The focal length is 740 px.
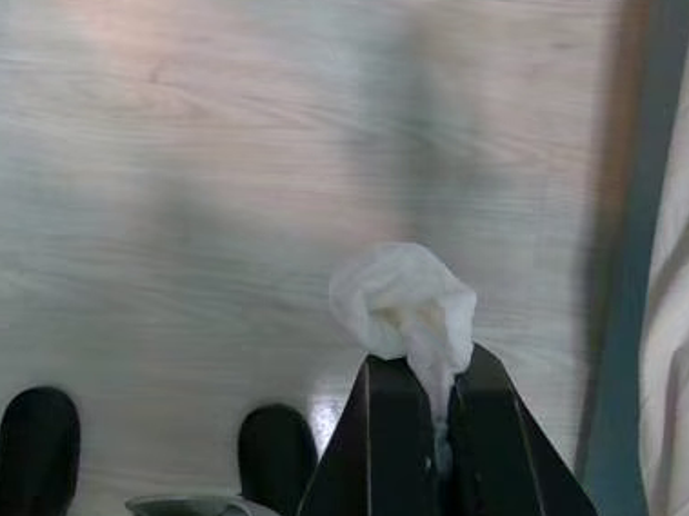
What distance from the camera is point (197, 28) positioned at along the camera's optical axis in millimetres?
677

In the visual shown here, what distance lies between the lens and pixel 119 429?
0.690 metres

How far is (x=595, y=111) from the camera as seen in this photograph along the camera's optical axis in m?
0.697

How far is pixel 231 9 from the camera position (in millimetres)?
680

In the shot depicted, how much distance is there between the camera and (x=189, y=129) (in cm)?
70.5

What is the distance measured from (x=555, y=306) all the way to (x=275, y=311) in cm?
26.8

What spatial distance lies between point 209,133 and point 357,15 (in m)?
0.178

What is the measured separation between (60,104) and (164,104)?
3.78 inches

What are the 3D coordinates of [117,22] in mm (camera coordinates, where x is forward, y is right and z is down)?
(676, -208, -216)

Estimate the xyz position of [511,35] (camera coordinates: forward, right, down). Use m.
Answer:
(0.690, 0.159, -0.211)

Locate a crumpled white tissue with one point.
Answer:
[404, 302]

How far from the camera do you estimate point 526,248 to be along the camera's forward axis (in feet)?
2.288

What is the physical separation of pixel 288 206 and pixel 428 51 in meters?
0.197

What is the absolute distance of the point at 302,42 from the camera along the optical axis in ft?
2.241

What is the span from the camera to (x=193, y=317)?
698 millimetres
